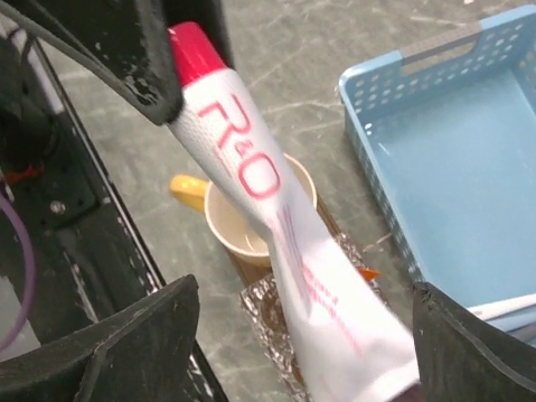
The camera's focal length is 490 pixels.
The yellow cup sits 23 centimeters from the gripper's fingertips.
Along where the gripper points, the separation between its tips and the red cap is 6 centimeters.
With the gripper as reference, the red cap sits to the left.
